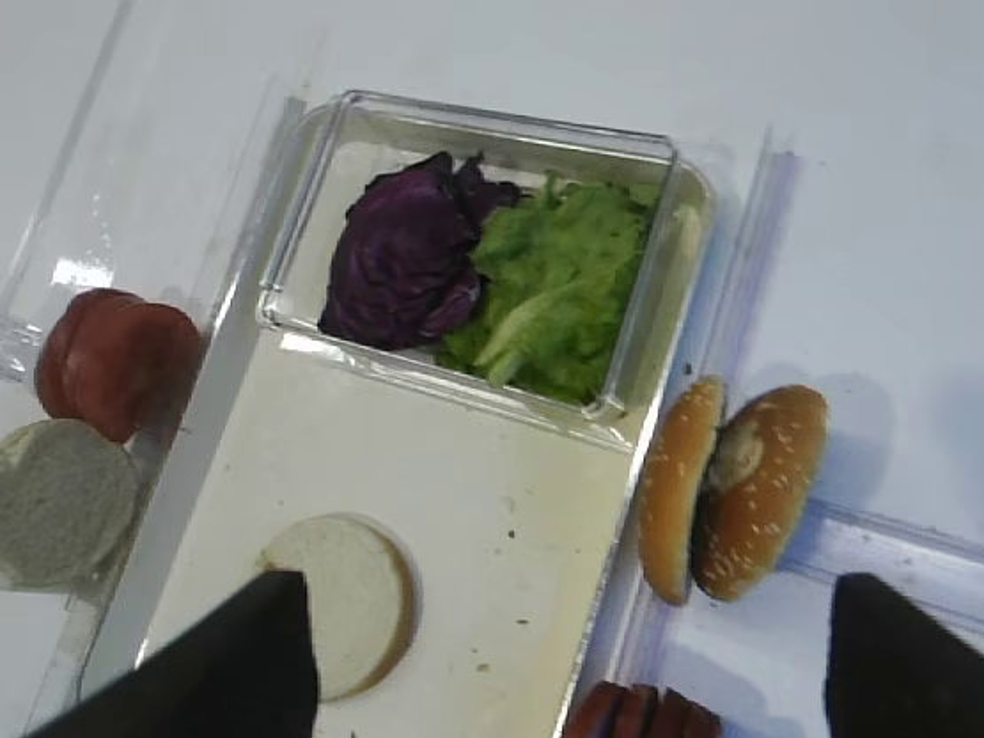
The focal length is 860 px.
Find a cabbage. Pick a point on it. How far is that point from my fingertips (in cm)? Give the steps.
Where the fingertips would meet: at (570, 638), depth ≈ 11.9 cm
Cabbage: at (403, 284), depth ≈ 43.3 cm
Forward = object depth - fingertip depth = 43.3 - 11.9 = 31.4 cm
Right of the fingertips ≈ -8.4 cm
Down from the fingertips ≈ -9.0 cm
Distance = √(forward² + right² + down²) = √(31.4² + (-8.4)² + (-9.0)²) = 33.7 cm
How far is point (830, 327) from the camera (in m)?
0.41
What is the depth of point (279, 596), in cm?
10.7
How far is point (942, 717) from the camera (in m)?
0.09
